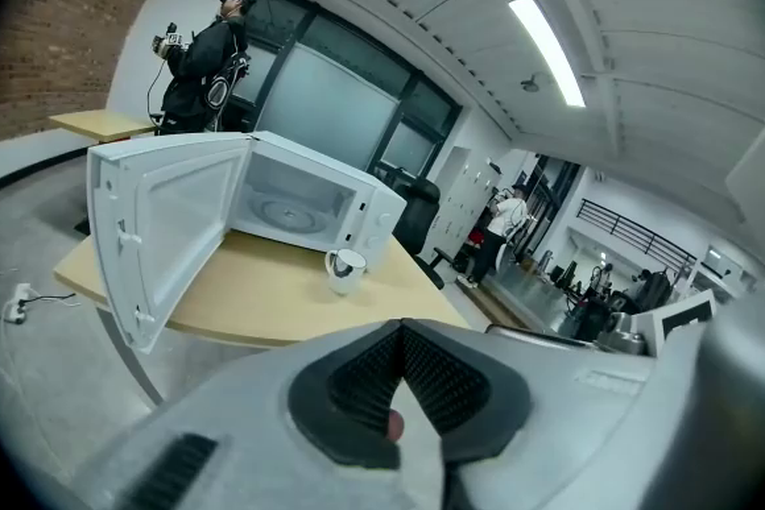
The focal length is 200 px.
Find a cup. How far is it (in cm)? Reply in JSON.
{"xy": [343, 264], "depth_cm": 43.8}
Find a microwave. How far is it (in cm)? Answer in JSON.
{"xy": [288, 194], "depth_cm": 71.6}
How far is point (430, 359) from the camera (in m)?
0.080
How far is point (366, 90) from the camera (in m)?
2.434
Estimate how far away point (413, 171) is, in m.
3.282
